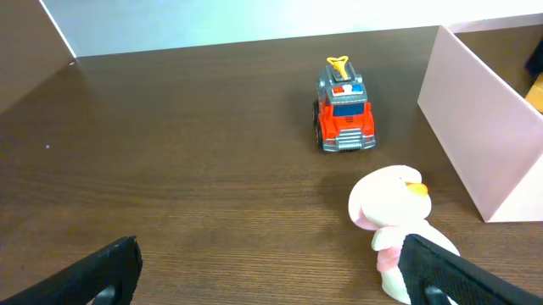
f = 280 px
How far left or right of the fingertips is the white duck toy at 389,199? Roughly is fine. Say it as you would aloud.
right by ninety-one millimetres

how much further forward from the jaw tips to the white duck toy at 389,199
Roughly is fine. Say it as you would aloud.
one hundred six millimetres

